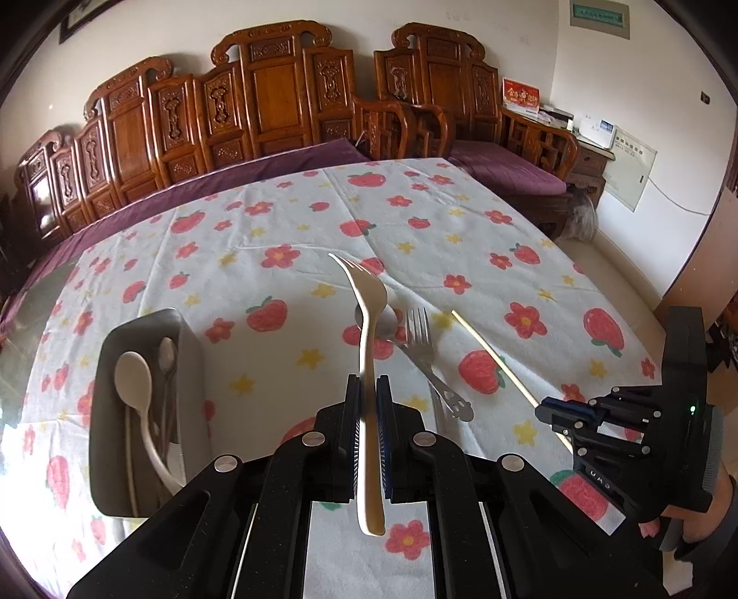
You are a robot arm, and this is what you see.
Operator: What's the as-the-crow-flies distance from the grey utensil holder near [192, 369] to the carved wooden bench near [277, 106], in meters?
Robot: 1.177
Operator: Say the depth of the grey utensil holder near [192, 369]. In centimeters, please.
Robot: 23.0
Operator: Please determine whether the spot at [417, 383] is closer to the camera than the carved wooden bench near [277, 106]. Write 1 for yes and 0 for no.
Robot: 1
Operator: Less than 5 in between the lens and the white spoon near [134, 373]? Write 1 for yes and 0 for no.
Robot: 0
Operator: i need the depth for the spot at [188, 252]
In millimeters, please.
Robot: 399
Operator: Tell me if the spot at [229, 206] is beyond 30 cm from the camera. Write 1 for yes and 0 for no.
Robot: 1
